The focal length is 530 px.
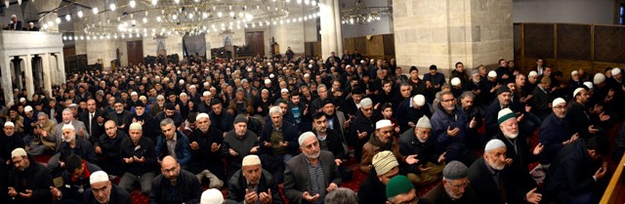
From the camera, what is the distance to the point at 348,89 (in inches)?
438

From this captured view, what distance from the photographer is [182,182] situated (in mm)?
5223

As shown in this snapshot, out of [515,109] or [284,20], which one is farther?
[284,20]

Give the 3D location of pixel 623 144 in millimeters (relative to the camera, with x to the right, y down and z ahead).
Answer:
(3185, 440, 5473)

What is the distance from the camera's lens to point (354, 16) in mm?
26453

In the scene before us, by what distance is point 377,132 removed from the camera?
5812 mm

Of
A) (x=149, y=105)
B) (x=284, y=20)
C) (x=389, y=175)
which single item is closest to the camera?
(x=389, y=175)

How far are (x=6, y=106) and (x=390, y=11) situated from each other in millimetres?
18643

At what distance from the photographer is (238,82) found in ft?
44.0

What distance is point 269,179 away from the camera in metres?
5.06

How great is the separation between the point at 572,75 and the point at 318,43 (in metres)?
19.7

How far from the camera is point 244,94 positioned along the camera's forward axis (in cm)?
1070

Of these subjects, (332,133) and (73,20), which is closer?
(332,133)

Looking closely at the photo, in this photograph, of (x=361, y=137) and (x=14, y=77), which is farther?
(x=14, y=77)

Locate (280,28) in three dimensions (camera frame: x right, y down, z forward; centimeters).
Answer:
(-192, -444, 3238)

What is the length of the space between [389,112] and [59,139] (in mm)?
5765

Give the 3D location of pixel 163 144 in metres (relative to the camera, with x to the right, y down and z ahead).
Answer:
(-2.00, 0.58, 7.19)

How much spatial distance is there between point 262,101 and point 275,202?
17.8ft

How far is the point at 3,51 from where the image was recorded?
14047 millimetres

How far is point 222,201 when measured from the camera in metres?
4.24

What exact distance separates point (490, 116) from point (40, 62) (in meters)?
15.8

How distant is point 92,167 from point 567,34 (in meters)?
9.90

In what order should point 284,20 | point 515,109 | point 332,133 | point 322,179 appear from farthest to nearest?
1. point 284,20
2. point 515,109
3. point 332,133
4. point 322,179
